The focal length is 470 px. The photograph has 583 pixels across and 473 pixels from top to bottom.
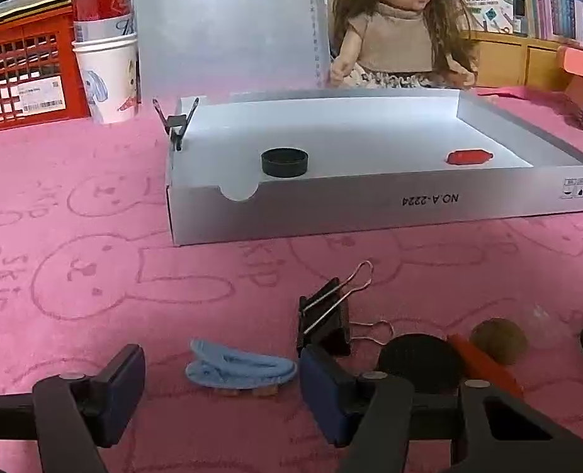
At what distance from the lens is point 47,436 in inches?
2.67

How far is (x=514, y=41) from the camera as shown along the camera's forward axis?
613 millimetres

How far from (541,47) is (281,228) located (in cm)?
61.5

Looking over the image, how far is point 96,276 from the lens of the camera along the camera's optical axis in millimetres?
228

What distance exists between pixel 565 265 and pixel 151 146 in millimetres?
346

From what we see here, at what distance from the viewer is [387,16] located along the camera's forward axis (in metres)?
0.512

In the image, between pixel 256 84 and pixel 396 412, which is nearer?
pixel 396 412

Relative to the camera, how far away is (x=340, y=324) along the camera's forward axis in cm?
18.5

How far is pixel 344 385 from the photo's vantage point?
10.0 centimetres

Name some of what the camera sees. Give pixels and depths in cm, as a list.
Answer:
- blue clip (239,370): 16.5 cm

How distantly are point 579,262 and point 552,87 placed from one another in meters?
0.533

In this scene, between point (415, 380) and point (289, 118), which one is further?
point (289, 118)

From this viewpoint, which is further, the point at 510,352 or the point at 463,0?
the point at 463,0

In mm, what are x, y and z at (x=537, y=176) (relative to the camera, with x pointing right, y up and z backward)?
(162, 39, -275)

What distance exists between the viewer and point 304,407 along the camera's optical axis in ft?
0.526

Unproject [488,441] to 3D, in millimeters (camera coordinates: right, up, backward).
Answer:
(35, -35, -70)

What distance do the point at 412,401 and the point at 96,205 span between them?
10.52 inches

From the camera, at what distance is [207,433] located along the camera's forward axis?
14.8cm
